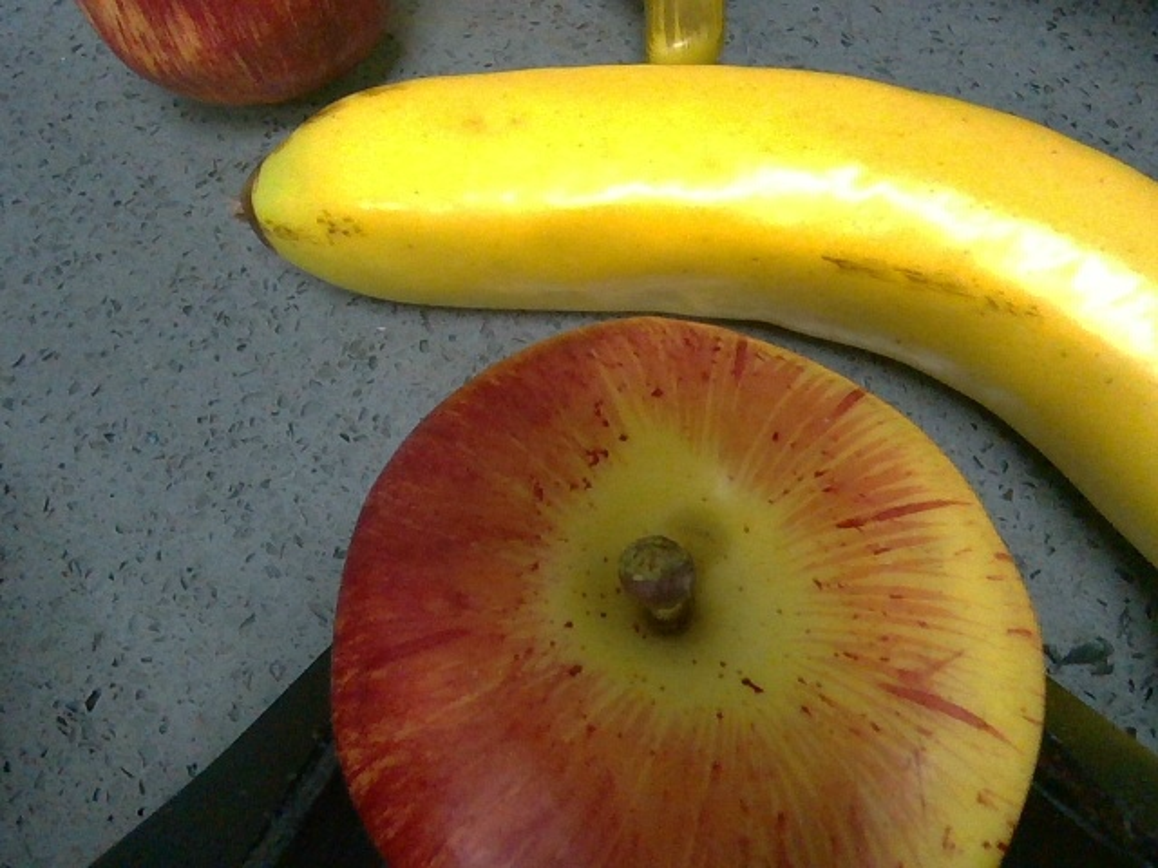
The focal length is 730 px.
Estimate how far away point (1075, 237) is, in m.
0.10
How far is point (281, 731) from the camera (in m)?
0.07
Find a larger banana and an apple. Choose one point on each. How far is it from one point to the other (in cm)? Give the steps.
Larger banana: pixel (726, 199), depth ≈ 11.1 cm
Apple: pixel (688, 615), depth ≈ 6.7 cm
Gap across the image ≈ 5.5 cm
Depth gap = 11.1 − 6.7 = 4.4 cm
Distance = √(gap across the image² + depth gap²) = √(5.5² + 4.4²) = 7.0 cm
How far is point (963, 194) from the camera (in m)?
0.10
